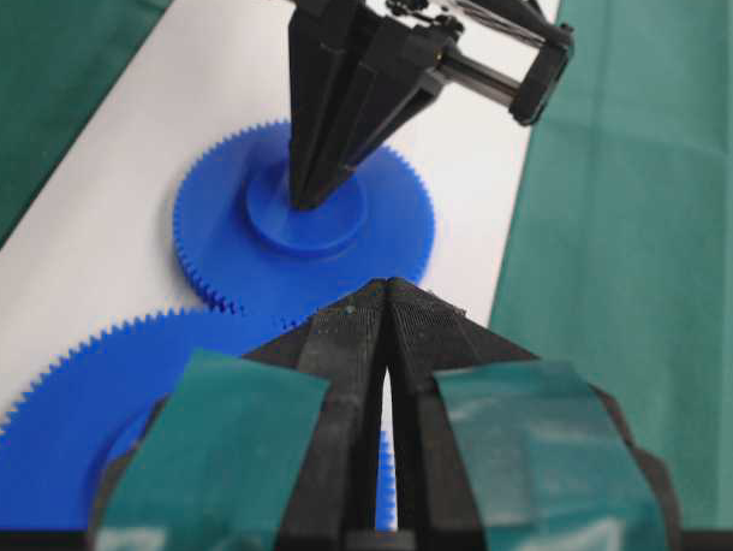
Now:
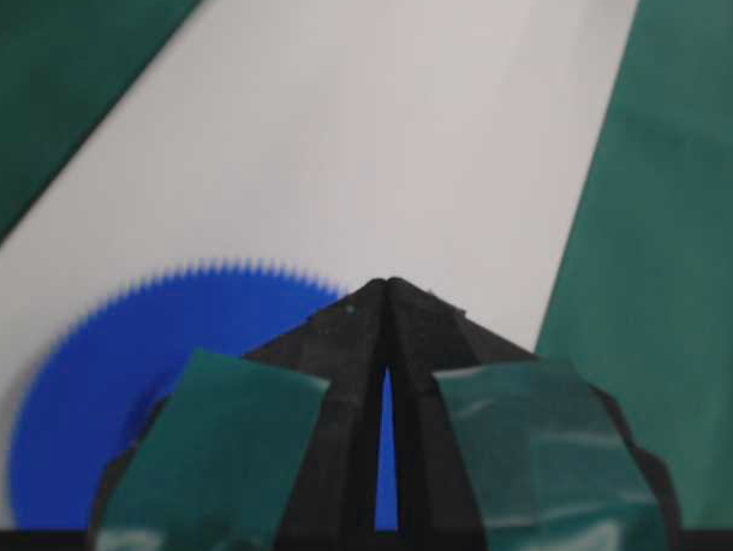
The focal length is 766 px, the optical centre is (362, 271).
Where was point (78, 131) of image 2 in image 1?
[23, 185]
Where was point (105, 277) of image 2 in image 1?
[59, 323]
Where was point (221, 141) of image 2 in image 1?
[164, 180]
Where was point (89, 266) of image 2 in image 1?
[43, 314]
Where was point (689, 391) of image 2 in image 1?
[638, 372]
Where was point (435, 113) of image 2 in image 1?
hidden
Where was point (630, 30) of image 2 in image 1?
hidden
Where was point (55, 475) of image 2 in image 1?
[24, 521]
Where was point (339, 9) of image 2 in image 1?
[270, 41]
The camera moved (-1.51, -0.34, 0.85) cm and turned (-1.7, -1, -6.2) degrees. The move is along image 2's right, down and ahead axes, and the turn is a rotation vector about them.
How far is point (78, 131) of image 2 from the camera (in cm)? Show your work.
In image 1: (23, 185)
Lens distortion: small
Corrected for the turn = (23, 185) rotated by (1.7, 1, 6.2) degrees = (50, 127)
Disparity in x = 50 − 78 = -28 px
Pixels from centre = 50 − 362 = -312 px
Depth = (focal length × move right − pixels from centre × move ahead) / disparity = (766 × (-1.51) − (-312) × 0.85) / (-28) = (-1156.66 − (-265.2)) / (-28) = -891.46 / (-28) = 31.8 cm
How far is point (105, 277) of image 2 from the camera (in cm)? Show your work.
In image 1: (59, 323)
Lens distortion: small
Corrected for the turn = (59, 323) rotated by (1.7, 1, 6.2) degrees = (72, 268)
Disparity in x = 72 − 105 = -33 px
Pixels from centre = 72 − 362 = -290 px
Depth = (focal length × move right − pixels from centre × move ahead) / disparity = (766 × (-1.51) − (-290) × 0.85) / (-33) = (-1156.66 − (-246.5)) / (-33) = -910.16 / (-33) = 27.6 cm
